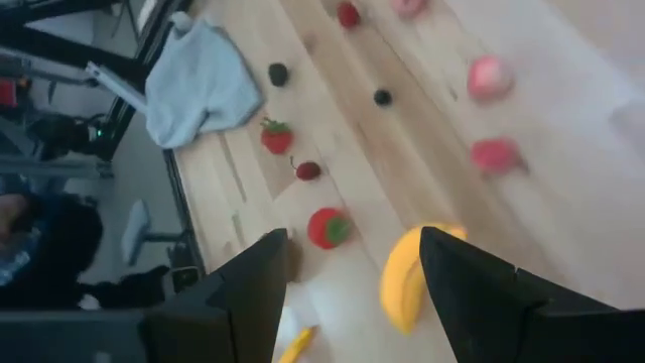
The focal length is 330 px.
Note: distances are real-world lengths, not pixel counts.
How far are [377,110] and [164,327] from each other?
288mm

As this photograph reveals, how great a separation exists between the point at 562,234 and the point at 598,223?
0.019 metres

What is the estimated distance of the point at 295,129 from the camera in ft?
1.233

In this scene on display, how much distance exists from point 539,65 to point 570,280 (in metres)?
0.144

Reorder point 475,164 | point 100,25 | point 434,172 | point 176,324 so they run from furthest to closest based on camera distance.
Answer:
1. point 100,25
2. point 434,172
3. point 475,164
4. point 176,324

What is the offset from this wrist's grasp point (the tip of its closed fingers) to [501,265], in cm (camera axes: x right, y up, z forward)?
(3.0, 0.0, -3.5)

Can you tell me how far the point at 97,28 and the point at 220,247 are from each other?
397.3 centimetres

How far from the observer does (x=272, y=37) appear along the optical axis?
41.1cm

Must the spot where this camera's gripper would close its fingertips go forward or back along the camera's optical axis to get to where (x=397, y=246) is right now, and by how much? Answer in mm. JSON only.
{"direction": "forward", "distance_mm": 145}

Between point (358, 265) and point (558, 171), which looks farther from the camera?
point (358, 265)

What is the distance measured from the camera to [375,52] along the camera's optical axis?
0.309 metres

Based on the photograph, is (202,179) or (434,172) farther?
(202,179)

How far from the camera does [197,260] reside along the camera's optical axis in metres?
0.492

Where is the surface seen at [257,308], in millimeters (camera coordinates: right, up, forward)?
(-15, -28, 73)

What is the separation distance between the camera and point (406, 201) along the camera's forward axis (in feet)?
0.927

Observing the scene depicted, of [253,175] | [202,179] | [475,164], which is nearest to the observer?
[475,164]

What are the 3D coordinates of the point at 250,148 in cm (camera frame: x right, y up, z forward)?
(-9.6, 4.6, 42.8)

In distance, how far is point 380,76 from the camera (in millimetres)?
305

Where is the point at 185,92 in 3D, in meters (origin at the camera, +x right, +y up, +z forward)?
(-0.219, 0.146, 0.519)

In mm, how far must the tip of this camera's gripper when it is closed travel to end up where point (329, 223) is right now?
188

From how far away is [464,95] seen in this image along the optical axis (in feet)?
0.836

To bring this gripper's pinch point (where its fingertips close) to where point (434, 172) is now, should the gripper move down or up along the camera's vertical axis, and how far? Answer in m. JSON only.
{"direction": "up", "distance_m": 0.028}

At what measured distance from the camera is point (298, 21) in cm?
38.0

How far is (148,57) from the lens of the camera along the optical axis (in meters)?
0.621

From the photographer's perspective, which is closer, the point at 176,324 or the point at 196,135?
the point at 176,324

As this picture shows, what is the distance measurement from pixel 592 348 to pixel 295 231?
332 mm

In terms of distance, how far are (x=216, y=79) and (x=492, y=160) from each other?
0.391m
